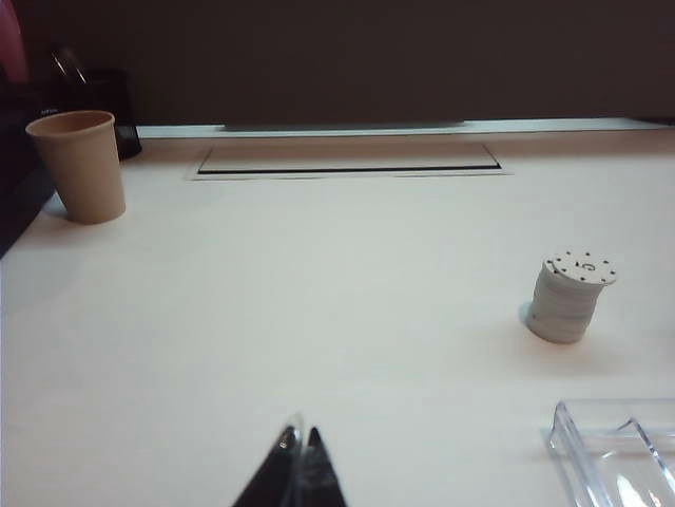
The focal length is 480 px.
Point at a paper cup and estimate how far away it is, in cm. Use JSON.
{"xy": [77, 165], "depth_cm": 44.2}
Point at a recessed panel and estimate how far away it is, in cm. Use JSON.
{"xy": [348, 158], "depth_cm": 62.3}
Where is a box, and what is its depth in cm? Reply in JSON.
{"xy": [617, 455], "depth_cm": 25.0}
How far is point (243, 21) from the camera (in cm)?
60.8
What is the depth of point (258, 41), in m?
0.621
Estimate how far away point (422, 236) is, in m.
0.452
